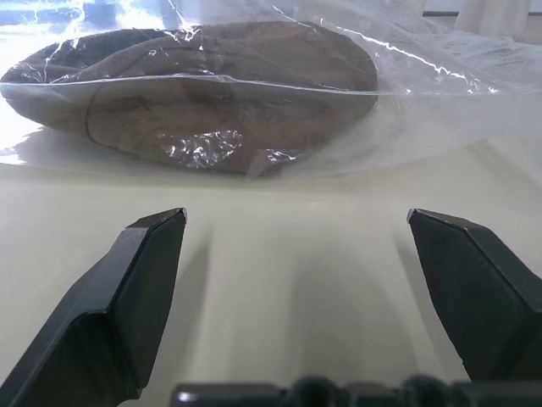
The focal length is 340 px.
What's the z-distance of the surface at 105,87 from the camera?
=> 12.5 cm
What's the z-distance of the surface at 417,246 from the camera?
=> 9.7 cm
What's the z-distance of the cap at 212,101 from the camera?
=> 13.3 cm
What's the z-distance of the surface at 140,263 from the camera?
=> 6.8 cm
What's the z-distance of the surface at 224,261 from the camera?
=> 11.9 cm
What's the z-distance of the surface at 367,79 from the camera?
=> 14.0 cm
